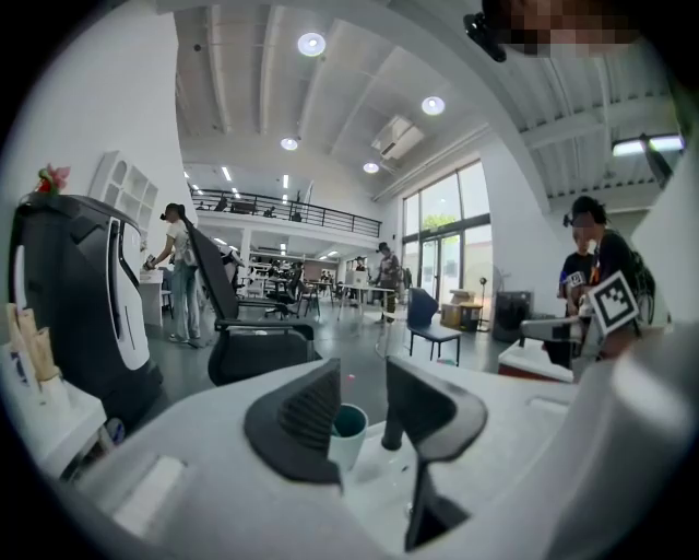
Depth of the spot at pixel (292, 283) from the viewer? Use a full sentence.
The spot at pixel (292, 283) sits 2811 mm from the camera.

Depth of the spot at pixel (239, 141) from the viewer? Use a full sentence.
The spot at pixel (239, 141) sits 3857 mm from the camera.

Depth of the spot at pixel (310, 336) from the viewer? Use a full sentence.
The spot at pixel (310, 336) sits 621 mm from the camera.

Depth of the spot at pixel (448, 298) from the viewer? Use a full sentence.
The spot at pixel (448, 298) sits 4012 mm from the camera.

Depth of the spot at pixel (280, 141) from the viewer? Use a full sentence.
The spot at pixel (280, 141) sits 4350 mm from the camera.

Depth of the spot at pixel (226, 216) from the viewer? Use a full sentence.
The spot at pixel (226, 216) sits 3993 mm from the camera.

